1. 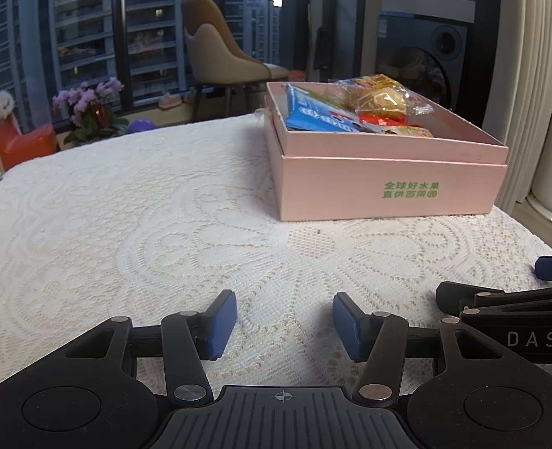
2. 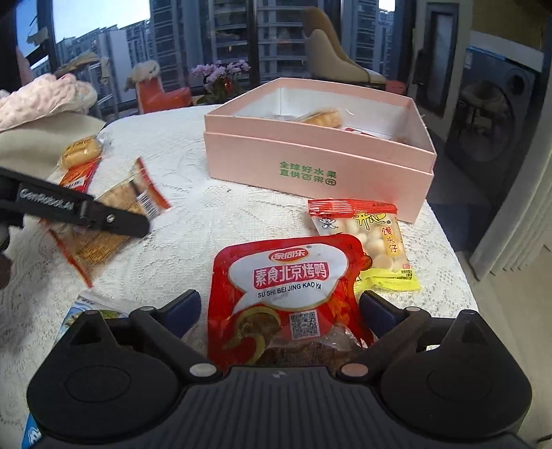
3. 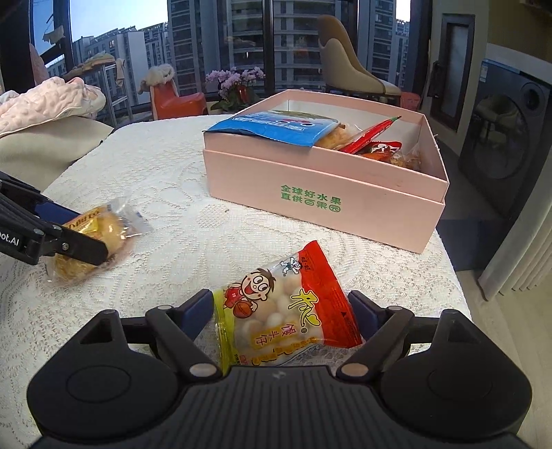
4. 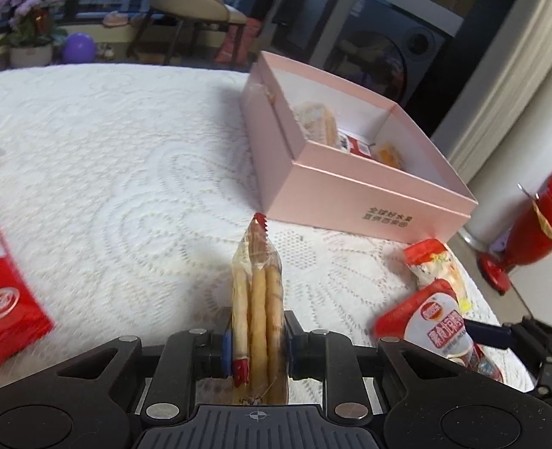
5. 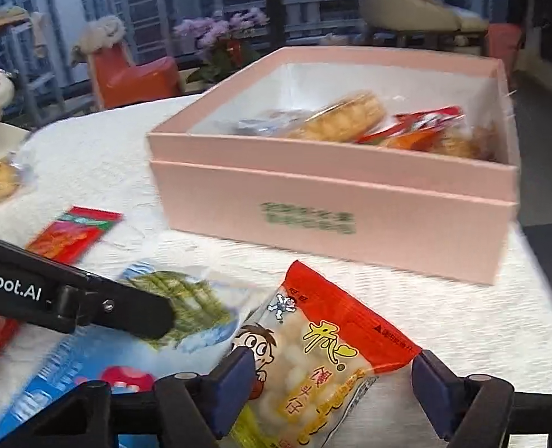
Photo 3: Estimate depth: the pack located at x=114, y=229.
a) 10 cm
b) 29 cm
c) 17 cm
c
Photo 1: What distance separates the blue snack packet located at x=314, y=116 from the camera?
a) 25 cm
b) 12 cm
a
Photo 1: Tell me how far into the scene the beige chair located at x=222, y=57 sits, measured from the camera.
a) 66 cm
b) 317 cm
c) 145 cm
c
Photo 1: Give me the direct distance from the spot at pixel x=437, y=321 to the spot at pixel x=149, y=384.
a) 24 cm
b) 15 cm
b
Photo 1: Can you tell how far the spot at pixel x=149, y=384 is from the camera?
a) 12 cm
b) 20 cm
a
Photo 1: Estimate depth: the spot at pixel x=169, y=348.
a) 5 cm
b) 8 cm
b
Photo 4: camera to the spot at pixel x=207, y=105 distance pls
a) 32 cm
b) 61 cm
a
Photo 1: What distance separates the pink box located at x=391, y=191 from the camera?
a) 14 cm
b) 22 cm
b
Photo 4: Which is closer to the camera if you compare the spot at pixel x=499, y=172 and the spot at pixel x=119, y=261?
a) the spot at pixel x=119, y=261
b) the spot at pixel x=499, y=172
a
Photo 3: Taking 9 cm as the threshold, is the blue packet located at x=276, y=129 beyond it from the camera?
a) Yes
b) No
a
